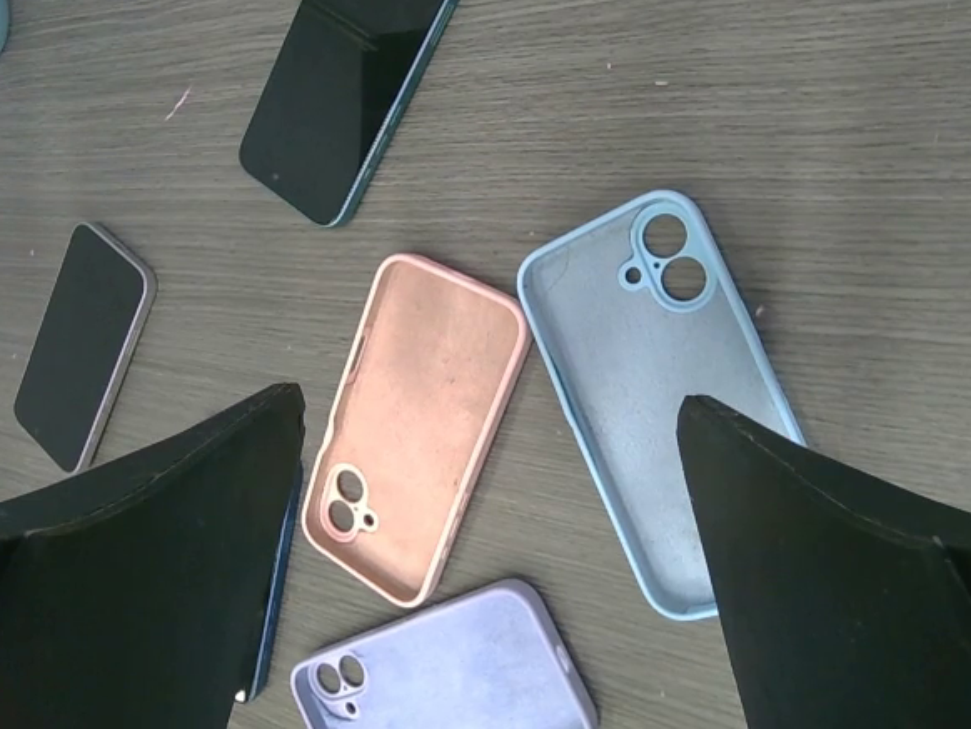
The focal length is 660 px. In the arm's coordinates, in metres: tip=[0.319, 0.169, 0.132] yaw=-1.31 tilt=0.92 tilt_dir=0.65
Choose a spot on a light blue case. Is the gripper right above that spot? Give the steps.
Light blue case: at (624, 349)
Where the gripper would land: (623, 363)
Offset right in the picture ≈ 0.000 m
Offset up in the picture ≈ 0.005 m
Picture right, in the arm's axes = (cos(yaw), sin(yaw)) = (cos(-1.31), sin(-1.31)) = (0.258, -0.966)
Picture up, in the arm's axes = (-sin(yaw), cos(yaw)) = (0.966, 0.258)
Move = offset right × picture right + offset up × picture up = 0.000 × (0.258, -0.966) + 0.005 × (0.966, 0.258) = (0.005, 0.001) m
Goal = tip + move = (0.319, 0.169) + (0.005, 0.001) = (0.324, 0.170) m
Length of the move = √(0.005² + 0.001²) = 0.005 m
Lined up (within 0.02 m)? 0.005 < 0.02, so yes
